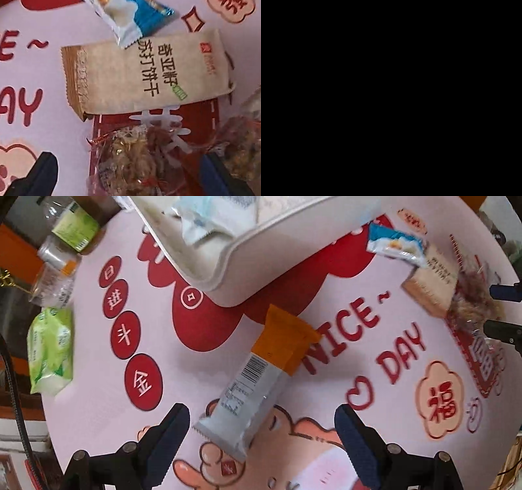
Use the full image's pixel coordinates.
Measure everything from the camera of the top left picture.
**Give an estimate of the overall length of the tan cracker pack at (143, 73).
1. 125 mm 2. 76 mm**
1.

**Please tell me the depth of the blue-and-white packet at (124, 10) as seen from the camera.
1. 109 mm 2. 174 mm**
2.

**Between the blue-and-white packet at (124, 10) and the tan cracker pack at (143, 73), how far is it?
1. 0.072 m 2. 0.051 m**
2.

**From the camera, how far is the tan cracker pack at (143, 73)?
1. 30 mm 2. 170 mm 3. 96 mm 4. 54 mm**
2.

